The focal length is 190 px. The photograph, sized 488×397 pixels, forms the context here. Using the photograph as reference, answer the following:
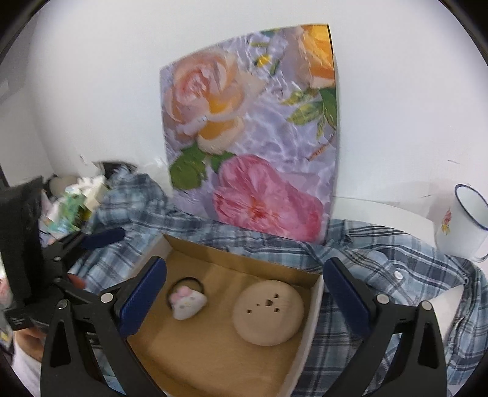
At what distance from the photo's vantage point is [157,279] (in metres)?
0.093

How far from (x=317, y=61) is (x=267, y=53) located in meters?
0.064

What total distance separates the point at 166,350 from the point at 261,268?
0.542ft

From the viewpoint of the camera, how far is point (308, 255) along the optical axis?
23.5 centimetres

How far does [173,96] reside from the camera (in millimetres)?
272

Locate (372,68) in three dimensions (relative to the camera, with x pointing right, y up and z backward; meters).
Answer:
(0.182, 0.192, -0.164)

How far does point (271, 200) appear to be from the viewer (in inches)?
10.20

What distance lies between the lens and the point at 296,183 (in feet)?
0.761

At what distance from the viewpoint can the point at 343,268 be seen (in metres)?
0.087

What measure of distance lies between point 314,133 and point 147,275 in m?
0.209

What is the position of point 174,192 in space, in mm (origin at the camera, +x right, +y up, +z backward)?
(-141, 25, -363)

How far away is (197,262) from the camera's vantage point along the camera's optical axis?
26.7 centimetres

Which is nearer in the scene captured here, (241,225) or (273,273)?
(273,273)

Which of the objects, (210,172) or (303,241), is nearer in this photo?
(303,241)

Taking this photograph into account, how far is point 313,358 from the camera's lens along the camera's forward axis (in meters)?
0.139

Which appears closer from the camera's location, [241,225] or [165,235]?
[165,235]

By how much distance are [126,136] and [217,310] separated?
53.0 centimetres

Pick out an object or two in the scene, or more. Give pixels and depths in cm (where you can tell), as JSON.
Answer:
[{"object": "white enamel mug", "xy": [463, 225]}, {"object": "box", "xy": [314, 293]}, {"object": "cushion", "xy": [268, 311], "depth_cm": 18.2}, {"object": "shirt", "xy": [396, 263], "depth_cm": 15.8}, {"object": "plush", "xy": [187, 302], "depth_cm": 19.1}]
